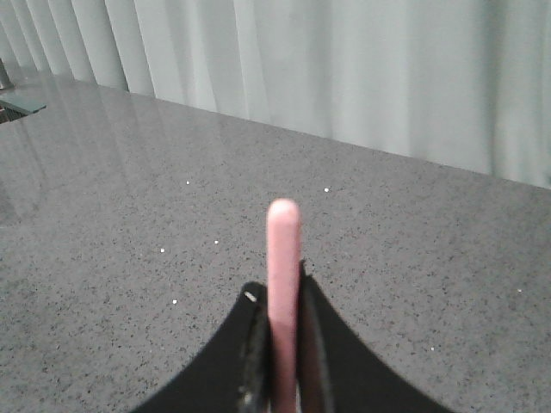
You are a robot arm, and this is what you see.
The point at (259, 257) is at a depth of 46.5 centimeters.
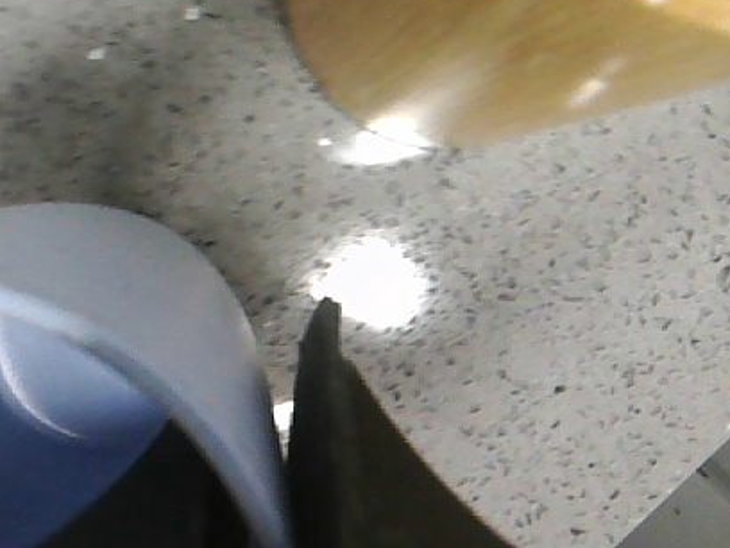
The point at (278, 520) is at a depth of 8.8 centimeters.
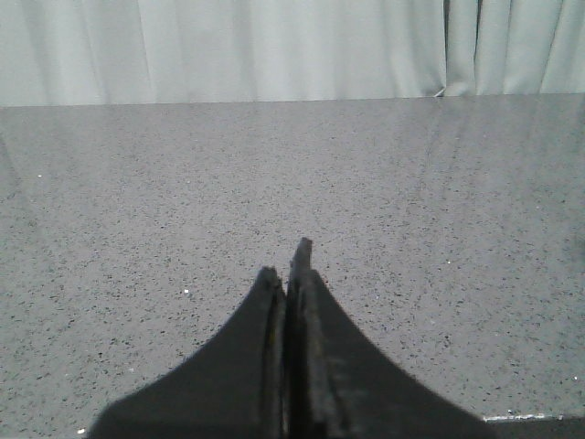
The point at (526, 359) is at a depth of 30.1 centimeters.
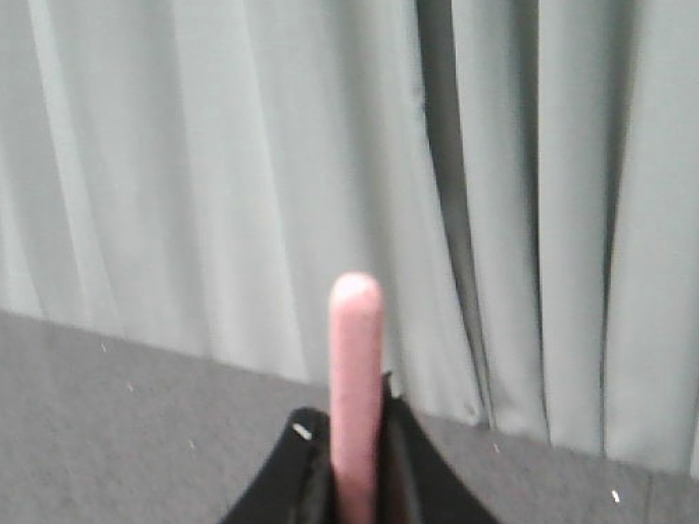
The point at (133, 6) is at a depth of 69.6 centimeters.
